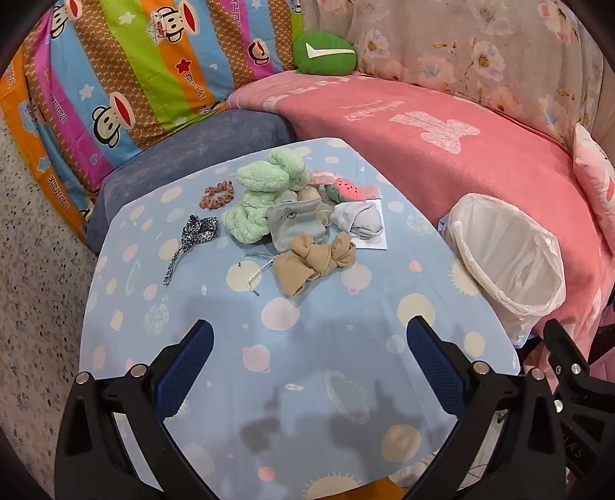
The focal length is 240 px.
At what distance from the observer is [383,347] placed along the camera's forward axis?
249 mm

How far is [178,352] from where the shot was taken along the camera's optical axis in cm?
7.6

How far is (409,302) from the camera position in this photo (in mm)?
280

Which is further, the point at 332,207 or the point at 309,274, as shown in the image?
the point at 332,207

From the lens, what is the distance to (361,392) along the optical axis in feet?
0.723

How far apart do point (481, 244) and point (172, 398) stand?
0.574 m

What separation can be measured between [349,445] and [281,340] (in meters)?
0.151

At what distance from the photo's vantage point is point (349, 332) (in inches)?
10.47

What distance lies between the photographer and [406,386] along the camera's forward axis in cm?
21.6

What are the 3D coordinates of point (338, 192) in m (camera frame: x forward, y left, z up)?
(0.366, -0.048, 0.091)

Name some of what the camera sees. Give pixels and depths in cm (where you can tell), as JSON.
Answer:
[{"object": "grey pouch", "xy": [295, 227], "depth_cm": 32.1}, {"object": "blue spotted tablecloth", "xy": [292, 357], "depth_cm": 25.3}, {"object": "white-lined bin", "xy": [507, 254], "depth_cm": 38.6}, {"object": "green cushion", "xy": [325, 52], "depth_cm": 94.4}, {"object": "leopard-print tie", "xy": [195, 234]}, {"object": "blue-grey cushion", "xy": [184, 154], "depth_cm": 67.4}]

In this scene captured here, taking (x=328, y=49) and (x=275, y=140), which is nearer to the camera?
(x=275, y=140)

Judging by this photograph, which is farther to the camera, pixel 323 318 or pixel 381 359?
pixel 323 318

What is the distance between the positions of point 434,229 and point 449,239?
3.1cm

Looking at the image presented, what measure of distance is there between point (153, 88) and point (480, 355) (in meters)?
1.203

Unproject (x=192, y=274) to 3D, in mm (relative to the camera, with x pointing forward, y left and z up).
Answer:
(340, 182, -39)

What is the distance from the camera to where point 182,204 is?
467 millimetres

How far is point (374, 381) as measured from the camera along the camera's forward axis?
0.226 meters
